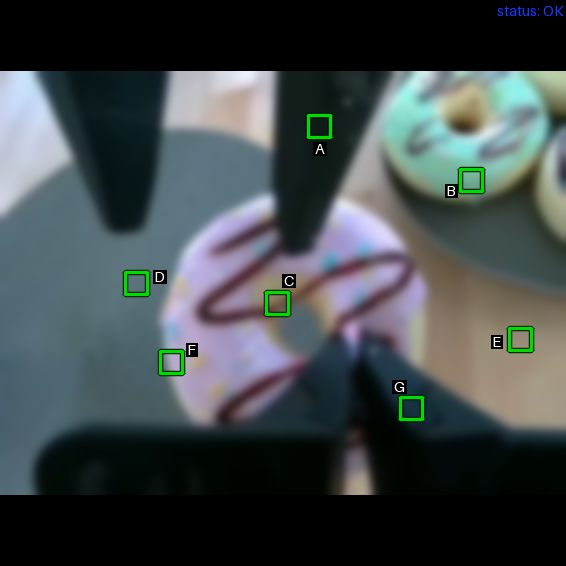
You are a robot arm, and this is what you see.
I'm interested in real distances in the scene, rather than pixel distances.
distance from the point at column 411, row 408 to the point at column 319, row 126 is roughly 6cm
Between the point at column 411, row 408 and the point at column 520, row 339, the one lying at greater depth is the point at column 520, row 339.
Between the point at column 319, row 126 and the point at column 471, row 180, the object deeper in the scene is the point at column 471, row 180.
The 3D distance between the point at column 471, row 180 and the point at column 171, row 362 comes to 16cm.
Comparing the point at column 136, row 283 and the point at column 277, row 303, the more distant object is the point at column 136, row 283.
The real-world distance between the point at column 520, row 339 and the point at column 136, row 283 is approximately 24cm.
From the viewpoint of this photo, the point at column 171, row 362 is 11cm away.
